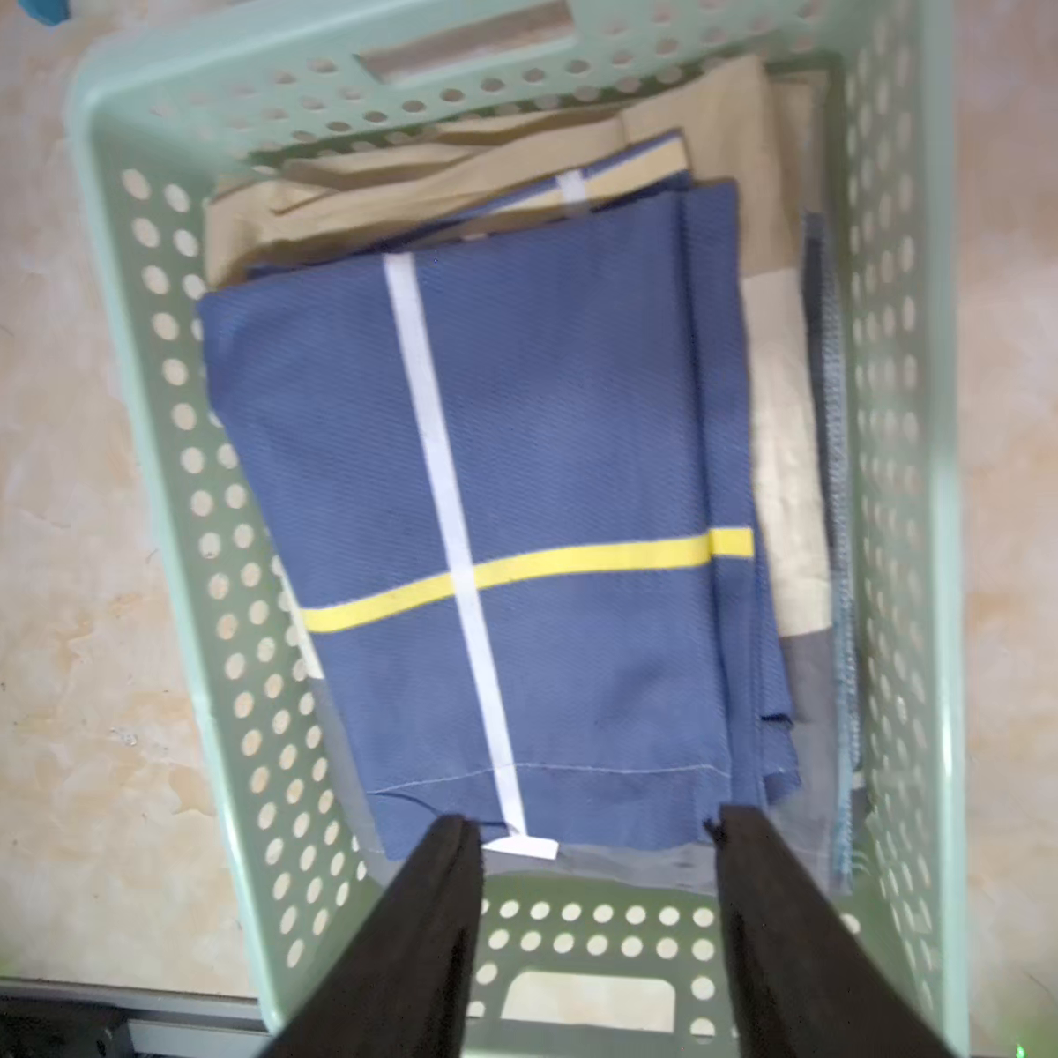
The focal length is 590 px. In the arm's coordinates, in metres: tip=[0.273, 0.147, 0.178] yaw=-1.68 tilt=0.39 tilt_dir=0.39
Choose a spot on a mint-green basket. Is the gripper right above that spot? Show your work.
Mint-green basket: pixel (277, 75)
Spot straight below the gripper: (651, 638)
Error right in the image ≈ -0.115 m
Error up in the image ≈ 0.167 m
Image right, in the arm's axes = (cos(yaw), sin(yaw)) = (cos(-1.68), sin(-1.68)) = (-0.109, -0.994)
Image up, in the arm's axes = (-sin(yaw), cos(yaw)) = (0.994, -0.109)
Move = error right * image right + error up * image up = -0.115 * (-0.109, -0.994) + 0.167 * (0.994, -0.109) = (0.179, 0.096) m
Target = tip + move = (0.273, 0.147) + (0.179, 0.096) = (0.452, 0.243) m
Length of the move = sqrt(0.179^2 + 0.096^2) = 0.203 m
Lined up (within 0.02 m)? 0.203 >= 0.02, so no
